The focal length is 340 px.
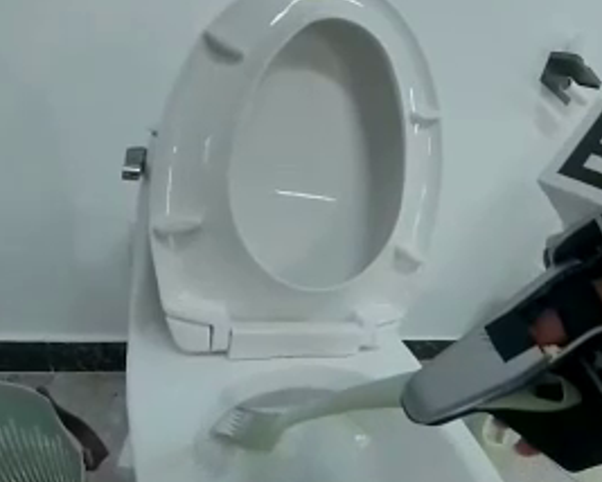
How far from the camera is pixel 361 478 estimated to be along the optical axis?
0.395m

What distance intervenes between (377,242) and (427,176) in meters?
0.115

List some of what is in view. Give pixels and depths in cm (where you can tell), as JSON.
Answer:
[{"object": "brush", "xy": [301, 415]}, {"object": "bowl", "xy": [190, 458], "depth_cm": 24.6}]

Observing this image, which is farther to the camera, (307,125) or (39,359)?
(39,359)

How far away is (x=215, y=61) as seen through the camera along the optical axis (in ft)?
1.134

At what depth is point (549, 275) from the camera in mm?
120

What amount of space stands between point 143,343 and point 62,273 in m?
0.492

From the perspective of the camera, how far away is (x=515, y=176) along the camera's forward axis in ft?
3.203

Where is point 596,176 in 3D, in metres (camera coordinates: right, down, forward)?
(0.118, -0.034, 0.113)

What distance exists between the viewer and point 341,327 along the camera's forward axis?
0.425 meters

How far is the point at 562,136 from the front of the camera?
0.955m

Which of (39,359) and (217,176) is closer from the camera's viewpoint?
(217,176)

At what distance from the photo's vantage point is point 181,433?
0.267 meters

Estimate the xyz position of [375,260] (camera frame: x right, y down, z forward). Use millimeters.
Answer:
(94, 22, 427)

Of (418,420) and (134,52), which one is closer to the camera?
(418,420)

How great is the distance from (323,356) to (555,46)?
1.114 meters

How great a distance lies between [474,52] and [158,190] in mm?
860

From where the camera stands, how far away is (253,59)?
0.353m
